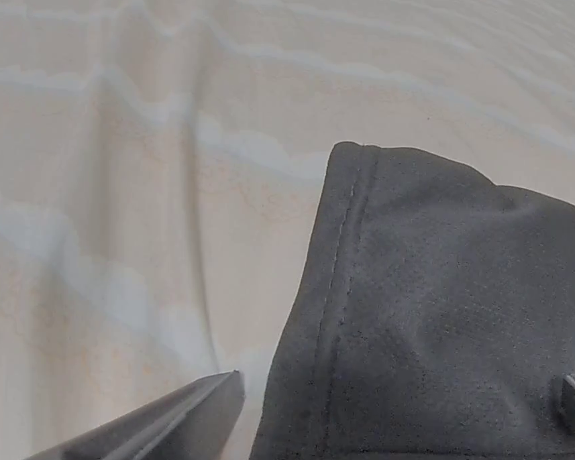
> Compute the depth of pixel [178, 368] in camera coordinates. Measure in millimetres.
Around 88mm.
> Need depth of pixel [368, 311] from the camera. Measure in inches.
Close to 3.4in.
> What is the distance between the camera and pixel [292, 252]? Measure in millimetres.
Close to 107mm.
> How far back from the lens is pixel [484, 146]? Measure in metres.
The depth is 0.139m.
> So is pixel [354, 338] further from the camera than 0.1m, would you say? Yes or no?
No
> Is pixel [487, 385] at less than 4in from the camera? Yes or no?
Yes
